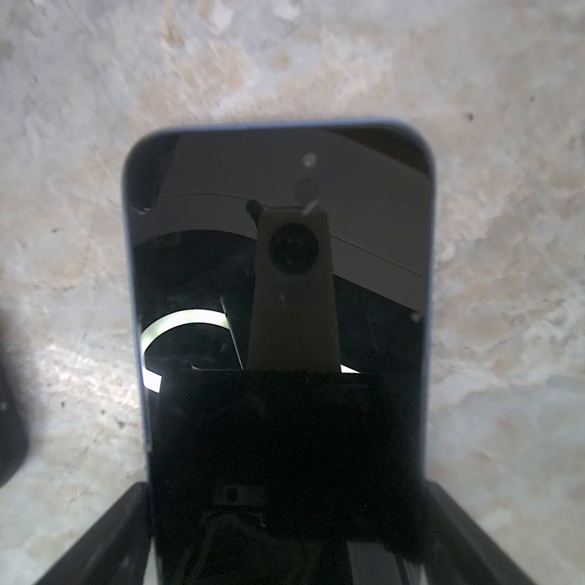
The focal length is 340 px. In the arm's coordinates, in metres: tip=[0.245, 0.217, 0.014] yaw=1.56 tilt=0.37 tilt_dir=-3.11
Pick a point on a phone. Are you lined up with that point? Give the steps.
Phone: pixel (322, 349)
Going straight down, the gripper lands at: (280, 501)
Offset right in the image ≈ 0.011 m
Offset up in the image ≈ 0.041 m
Image right, in the arm's axes = (cos(yaw), sin(yaw)) = (cos(1.56), sin(1.56)) = (0.011, 1.000)
Image up, in the arm's axes = (-sin(yaw), cos(yaw)) = (-1.000, 0.011)
Move = offset right * image right + offset up * image up = 0.011 * (0.011, 1.000) + 0.041 * (-1.000, 0.011) = (-0.041, 0.011) m
Target = tip + move = (0.245, 0.217) + (-0.041, 0.011) = (0.204, 0.228) m
Length of the move = sqrt((-0.041)^2 + 0.011^2) = 0.042 m
Lined up (within 0.02 m)? 0.042 >= 0.02, so no
